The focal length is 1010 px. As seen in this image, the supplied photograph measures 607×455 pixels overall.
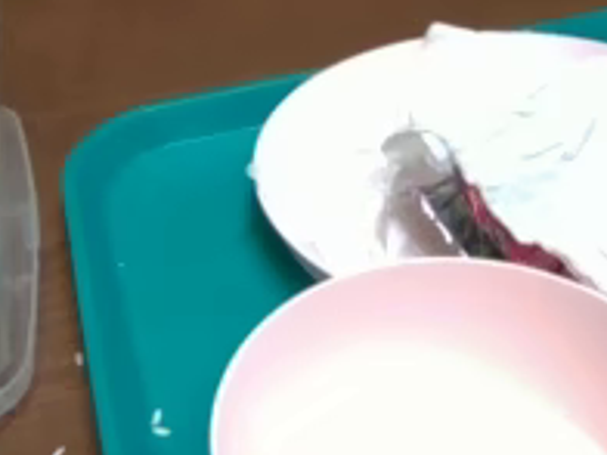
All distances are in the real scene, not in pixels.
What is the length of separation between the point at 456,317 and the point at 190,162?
167 millimetres

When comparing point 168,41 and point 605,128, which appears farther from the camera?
point 168,41

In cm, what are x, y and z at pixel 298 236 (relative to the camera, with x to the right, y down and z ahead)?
(-0.3, 0.3, 36.4)

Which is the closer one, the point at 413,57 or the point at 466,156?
the point at 466,156

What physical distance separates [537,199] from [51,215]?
191mm

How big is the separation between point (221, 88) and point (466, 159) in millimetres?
150

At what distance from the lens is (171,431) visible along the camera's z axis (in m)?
0.312

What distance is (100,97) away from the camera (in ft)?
1.551

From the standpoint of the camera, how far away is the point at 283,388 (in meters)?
0.281

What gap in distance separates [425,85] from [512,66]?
0.130 ft

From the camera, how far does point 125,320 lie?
0.350 meters

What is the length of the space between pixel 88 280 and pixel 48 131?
4.91 inches

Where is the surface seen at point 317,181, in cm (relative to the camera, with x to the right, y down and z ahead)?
(0.4, -1.9, 40.2)

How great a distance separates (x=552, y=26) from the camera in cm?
46.7

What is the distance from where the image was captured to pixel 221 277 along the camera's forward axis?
0.366 m

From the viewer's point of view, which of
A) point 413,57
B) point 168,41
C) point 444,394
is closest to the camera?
point 444,394

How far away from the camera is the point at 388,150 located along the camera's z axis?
359mm

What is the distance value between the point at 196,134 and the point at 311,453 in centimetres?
19.1

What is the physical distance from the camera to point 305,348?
0.286m

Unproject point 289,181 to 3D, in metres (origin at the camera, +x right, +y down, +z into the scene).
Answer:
(-0.006, -0.018, 0.392)

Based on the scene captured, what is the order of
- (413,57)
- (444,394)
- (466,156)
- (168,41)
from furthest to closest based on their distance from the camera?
1. (168,41)
2. (413,57)
3. (466,156)
4. (444,394)

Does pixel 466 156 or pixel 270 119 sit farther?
pixel 270 119

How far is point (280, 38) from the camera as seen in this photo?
1.664 ft
